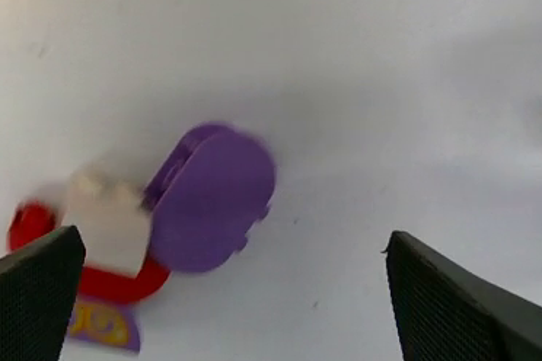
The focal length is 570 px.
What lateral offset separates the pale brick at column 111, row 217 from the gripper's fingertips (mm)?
left 49

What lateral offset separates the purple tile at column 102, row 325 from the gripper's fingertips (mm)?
left 54

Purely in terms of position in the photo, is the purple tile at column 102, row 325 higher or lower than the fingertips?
Lower.

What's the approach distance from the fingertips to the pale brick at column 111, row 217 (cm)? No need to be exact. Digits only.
4

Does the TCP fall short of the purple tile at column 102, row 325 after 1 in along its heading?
No.

